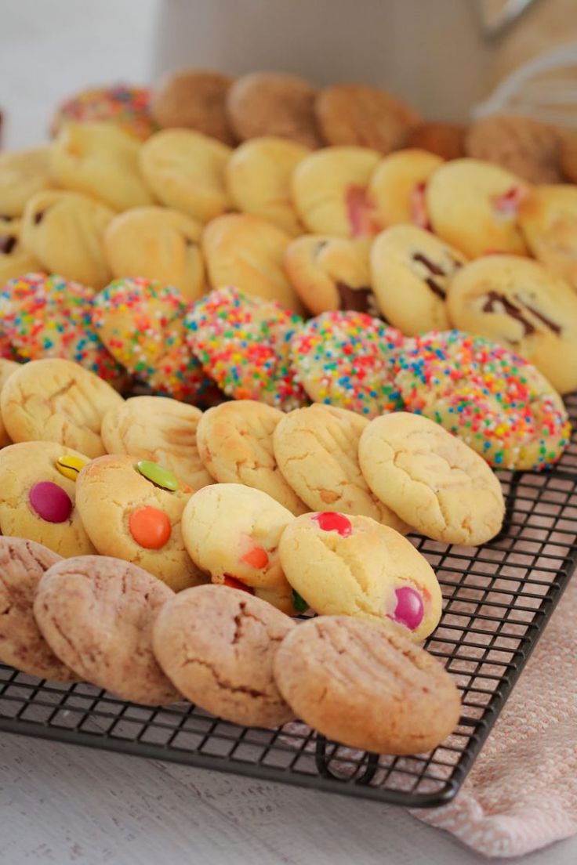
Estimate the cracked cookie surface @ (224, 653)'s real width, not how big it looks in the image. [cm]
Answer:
The cracked cookie surface @ (224, 653): about 4.6 centimetres.
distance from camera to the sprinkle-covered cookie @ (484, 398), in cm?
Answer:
It's 66.9 centimetres away.
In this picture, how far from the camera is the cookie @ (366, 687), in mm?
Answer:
Close to 493 millimetres.
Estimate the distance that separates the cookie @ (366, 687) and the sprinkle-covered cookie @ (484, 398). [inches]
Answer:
I get 7.9 inches.
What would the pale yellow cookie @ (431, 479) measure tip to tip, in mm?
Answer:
Maybe 58 millimetres.
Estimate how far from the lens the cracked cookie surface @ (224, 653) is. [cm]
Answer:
The cracked cookie surface @ (224, 653) sits about 50.3 centimetres away.
